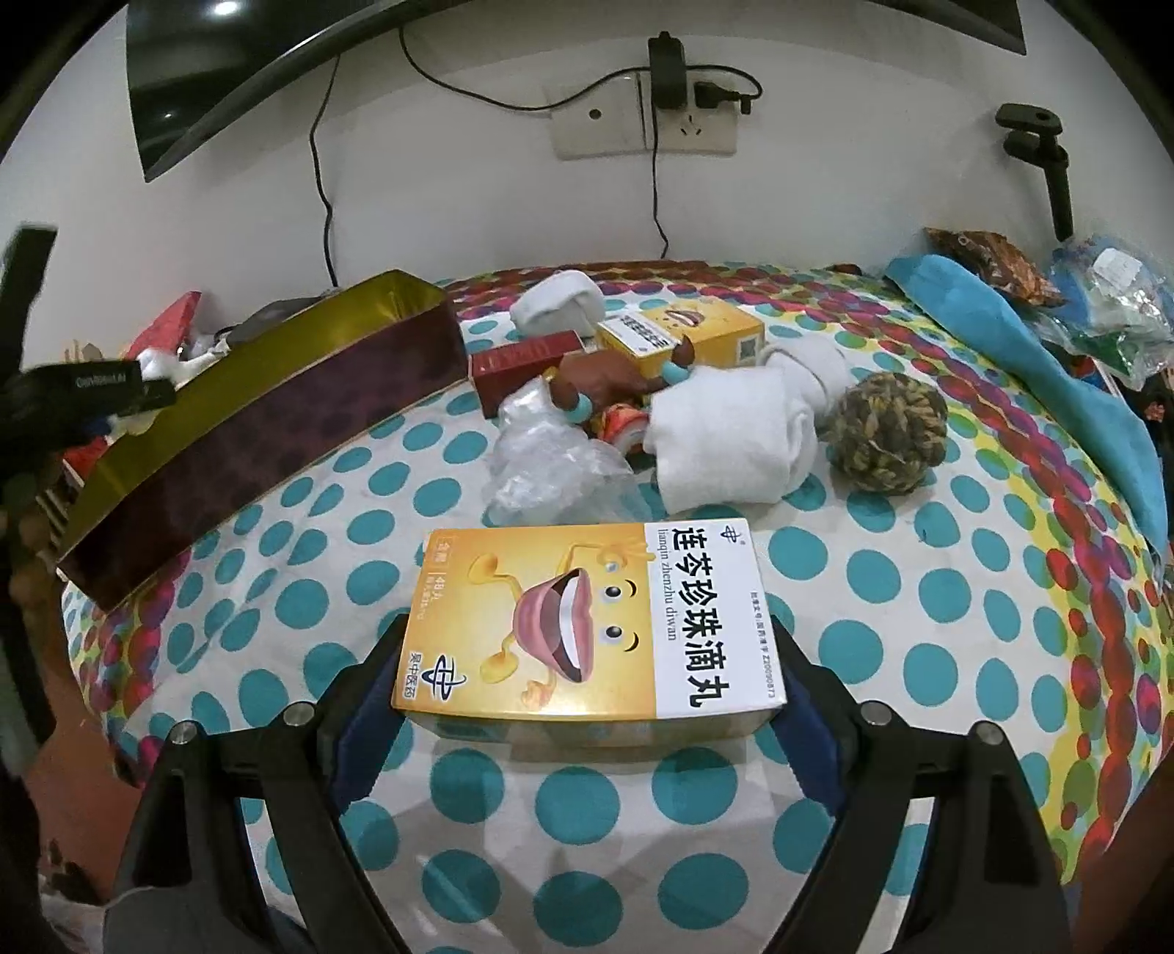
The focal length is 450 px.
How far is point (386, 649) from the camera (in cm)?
9.5
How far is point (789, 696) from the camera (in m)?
0.082
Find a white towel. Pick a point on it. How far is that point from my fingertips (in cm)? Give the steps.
Where the fingertips would meet: at (589, 623), depth ≈ 12.9 cm
White towel: at (731, 435), depth ≈ 15.0 cm
Forward = object depth - fingertip depth = 15.0 - 12.9 = 2.1 cm
Right of the fingertips ≈ 4.9 cm
Down from the fingertips ≈ -5.8 cm
Total distance = √(forward² + right² + down²) = √(2.1² + 4.9² + (-5.8)²) = 7.9 cm
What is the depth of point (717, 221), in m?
0.373
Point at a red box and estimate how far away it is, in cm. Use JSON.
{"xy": [503, 369], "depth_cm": 22.8}
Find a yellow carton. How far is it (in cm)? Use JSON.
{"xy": [609, 634], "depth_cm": 9.6}
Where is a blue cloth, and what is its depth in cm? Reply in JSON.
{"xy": [939, 286], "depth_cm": 27.3}
